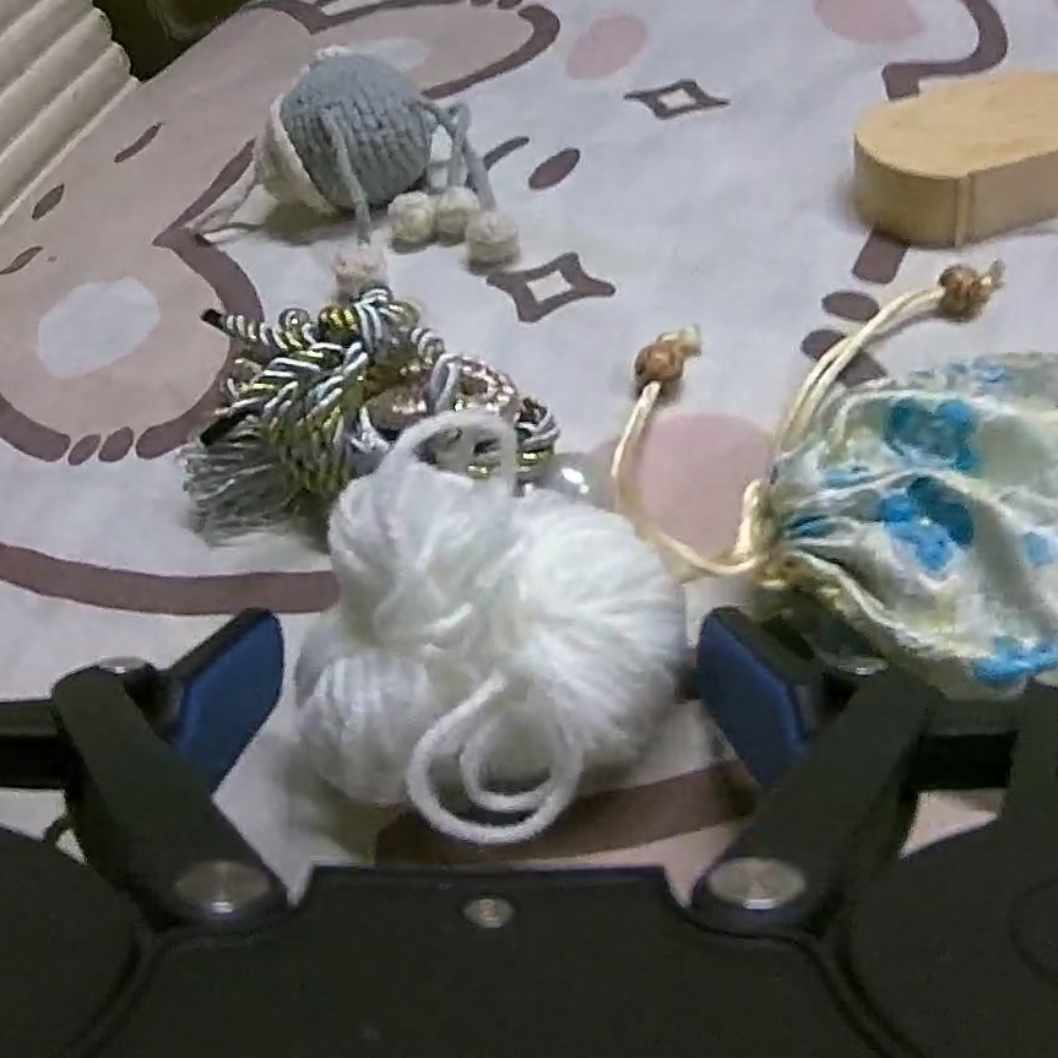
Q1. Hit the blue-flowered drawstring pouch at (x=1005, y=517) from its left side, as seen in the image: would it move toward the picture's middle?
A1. no

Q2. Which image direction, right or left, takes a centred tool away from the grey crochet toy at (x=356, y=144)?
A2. right

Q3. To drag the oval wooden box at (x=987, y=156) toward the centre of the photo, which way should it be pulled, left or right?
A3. left

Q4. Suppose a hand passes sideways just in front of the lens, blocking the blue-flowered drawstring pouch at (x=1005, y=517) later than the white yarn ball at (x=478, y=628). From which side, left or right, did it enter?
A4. left

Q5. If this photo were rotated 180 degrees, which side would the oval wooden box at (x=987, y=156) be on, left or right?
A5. left

